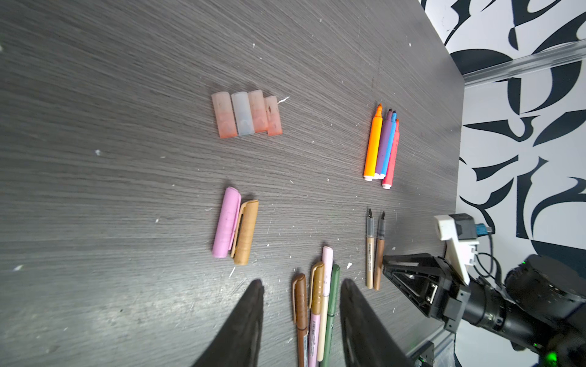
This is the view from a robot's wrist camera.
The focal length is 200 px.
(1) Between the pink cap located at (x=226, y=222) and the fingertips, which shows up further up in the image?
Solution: The pink cap located at (x=226, y=222).
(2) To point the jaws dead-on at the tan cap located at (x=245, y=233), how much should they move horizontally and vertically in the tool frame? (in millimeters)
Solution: Left: 50 millimeters / down: 47 millimeters.
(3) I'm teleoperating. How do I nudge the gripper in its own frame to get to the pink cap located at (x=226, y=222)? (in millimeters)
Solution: Left: 65 millimeters / down: 30 millimeters / forward: 86 millimeters.
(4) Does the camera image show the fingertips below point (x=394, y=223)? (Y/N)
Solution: Y.
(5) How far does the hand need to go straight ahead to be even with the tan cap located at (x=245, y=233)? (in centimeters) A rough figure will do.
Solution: 9 centimeters.
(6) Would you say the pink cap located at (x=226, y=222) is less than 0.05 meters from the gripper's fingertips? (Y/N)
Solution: N.
